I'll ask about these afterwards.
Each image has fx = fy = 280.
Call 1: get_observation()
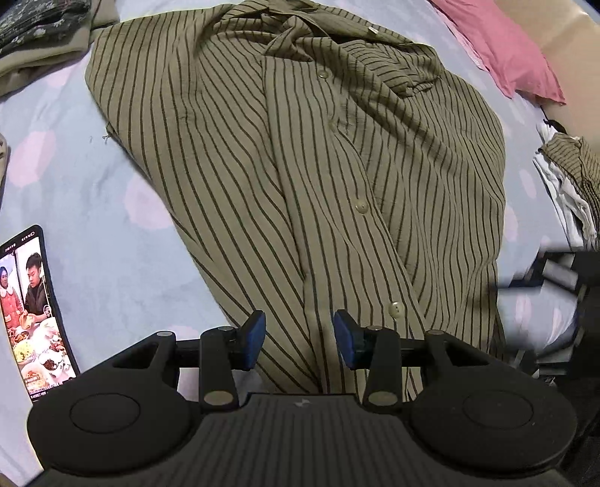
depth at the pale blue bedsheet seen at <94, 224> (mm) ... 174
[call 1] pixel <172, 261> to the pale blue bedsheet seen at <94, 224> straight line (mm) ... 77
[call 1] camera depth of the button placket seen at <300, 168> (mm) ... 232
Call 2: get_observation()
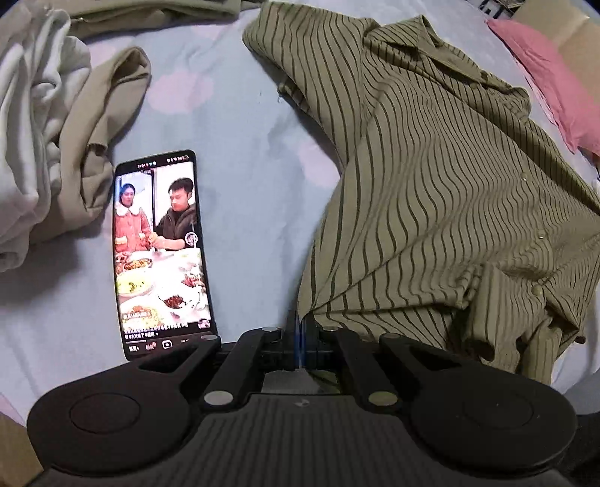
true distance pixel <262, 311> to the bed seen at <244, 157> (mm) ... 121
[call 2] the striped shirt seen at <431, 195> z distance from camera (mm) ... 216
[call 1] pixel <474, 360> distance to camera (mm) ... 74
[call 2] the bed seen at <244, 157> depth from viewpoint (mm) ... 209
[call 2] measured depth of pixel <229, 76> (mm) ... 217
